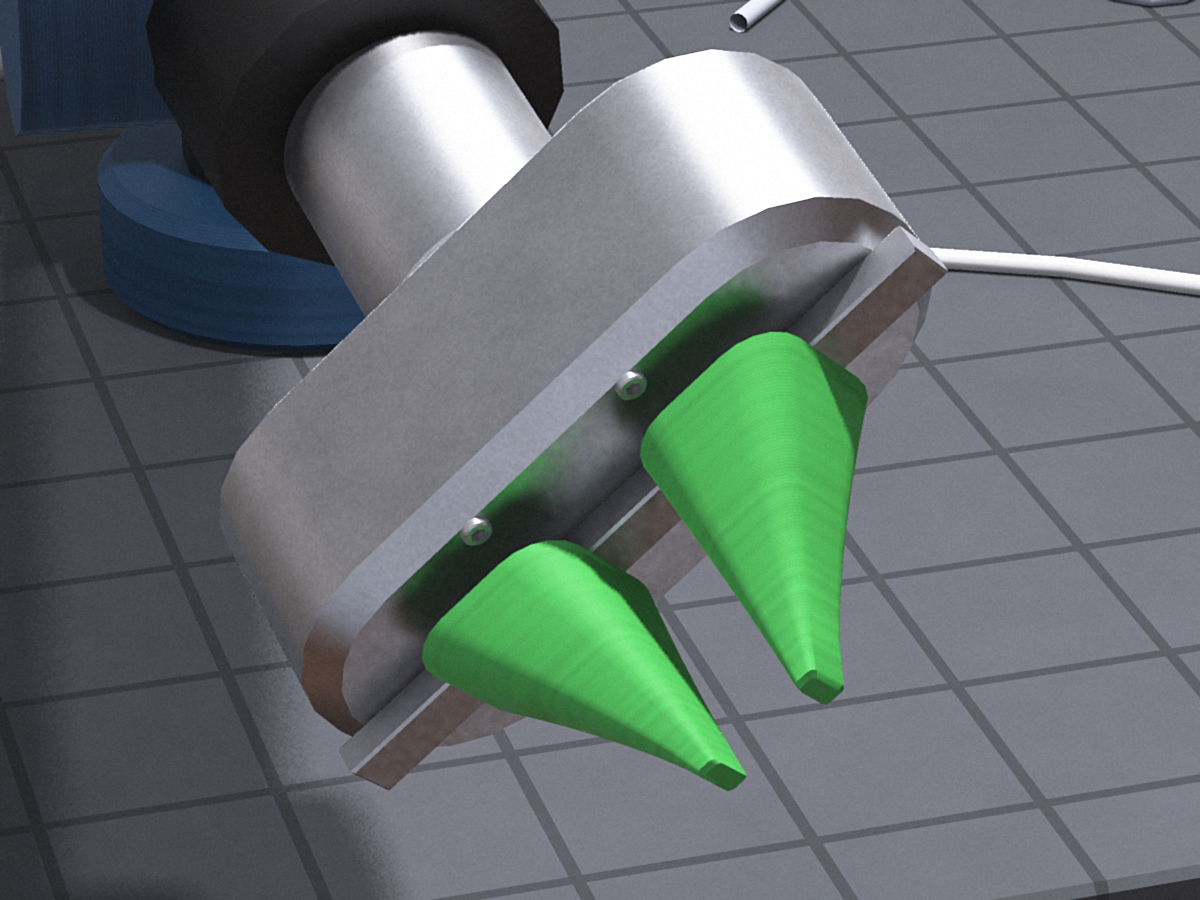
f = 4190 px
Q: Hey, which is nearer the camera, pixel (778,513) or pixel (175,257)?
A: pixel (778,513)
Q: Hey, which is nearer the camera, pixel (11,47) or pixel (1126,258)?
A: pixel (11,47)
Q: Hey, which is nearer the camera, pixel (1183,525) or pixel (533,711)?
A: pixel (533,711)
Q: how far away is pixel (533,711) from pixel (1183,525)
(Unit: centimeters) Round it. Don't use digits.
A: thirty-nine centimetres
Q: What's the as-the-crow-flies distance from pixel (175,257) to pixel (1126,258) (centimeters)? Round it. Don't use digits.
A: twenty-six centimetres
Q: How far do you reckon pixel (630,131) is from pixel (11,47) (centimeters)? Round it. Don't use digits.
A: sixteen centimetres
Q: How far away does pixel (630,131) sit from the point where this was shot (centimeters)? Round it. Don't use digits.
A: sixty-six centimetres
